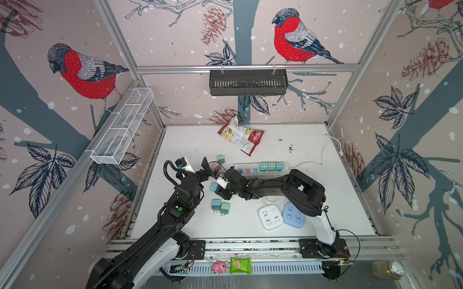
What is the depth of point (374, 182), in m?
0.86
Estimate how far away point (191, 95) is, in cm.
110.7
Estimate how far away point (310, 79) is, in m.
1.02
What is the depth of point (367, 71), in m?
0.93
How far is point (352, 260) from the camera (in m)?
0.71
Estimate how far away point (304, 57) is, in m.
0.93
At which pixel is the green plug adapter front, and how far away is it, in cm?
(225, 207), 84.9 cm
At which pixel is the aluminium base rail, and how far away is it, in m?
(267, 256), 0.737 m
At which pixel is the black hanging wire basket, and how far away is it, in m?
(271, 81), 0.954 m
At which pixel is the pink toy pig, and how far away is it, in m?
(219, 267), 0.690 m
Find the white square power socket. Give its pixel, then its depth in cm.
(271, 217), 80.9 cm
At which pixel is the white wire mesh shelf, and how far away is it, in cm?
(136, 101), 92.1 cm
